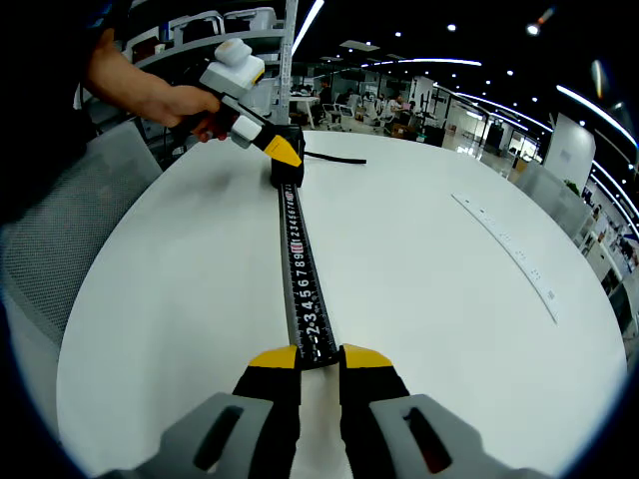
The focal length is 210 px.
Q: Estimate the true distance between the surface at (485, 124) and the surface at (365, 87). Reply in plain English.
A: Approximately 352.9 cm.
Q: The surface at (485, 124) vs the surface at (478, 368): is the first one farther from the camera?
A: yes
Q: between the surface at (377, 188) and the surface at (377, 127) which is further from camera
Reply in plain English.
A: The surface at (377, 127), by depth.
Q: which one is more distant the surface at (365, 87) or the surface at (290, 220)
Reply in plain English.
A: The surface at (365, 87), I'd say.
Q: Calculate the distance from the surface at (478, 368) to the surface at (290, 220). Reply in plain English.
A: About 22.7 cm, straight-line.
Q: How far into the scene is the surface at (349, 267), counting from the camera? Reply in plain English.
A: That's 19.0 cm.
